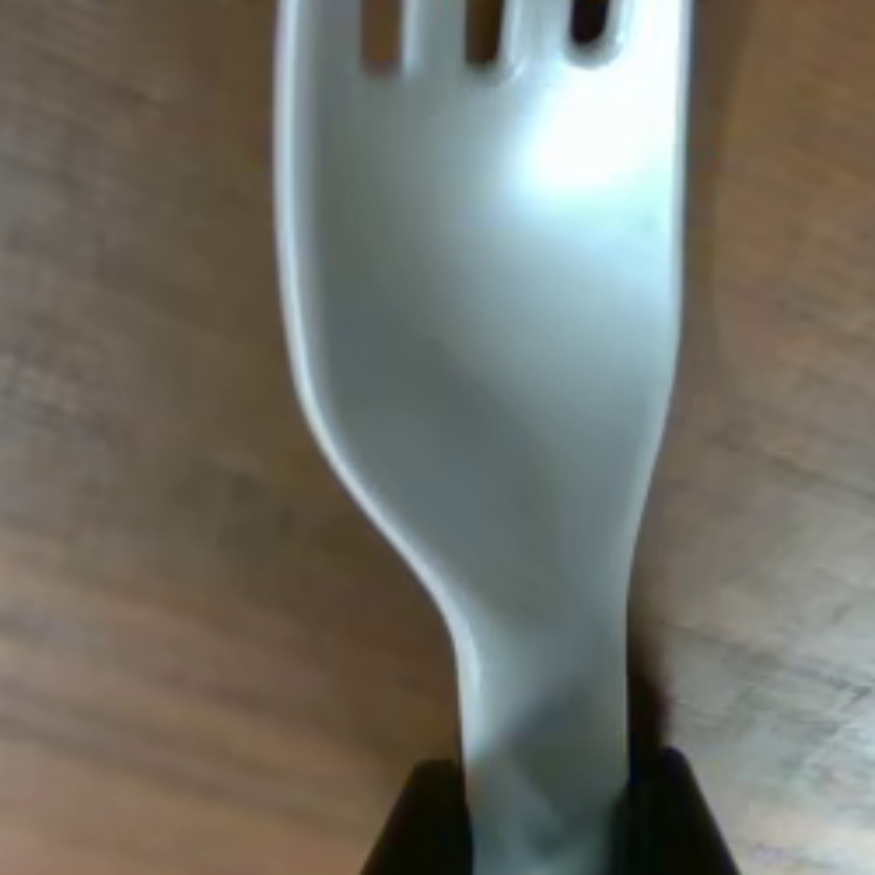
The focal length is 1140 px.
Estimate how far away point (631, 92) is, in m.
0.069
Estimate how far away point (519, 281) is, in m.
0.075
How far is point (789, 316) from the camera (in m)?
0.078
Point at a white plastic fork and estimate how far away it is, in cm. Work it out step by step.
Location: (477, 183)
Edge pixels: (303, 398), (667, 412)
Size in pixels = sqrt((667 - 303)^2 + (412 - 398)^2) = 364 px
True size: about 2.5 cm
Distance from the camera = focal length * true size / size in pixels = 1140 * 2.5 / 364 = 7.8 cm
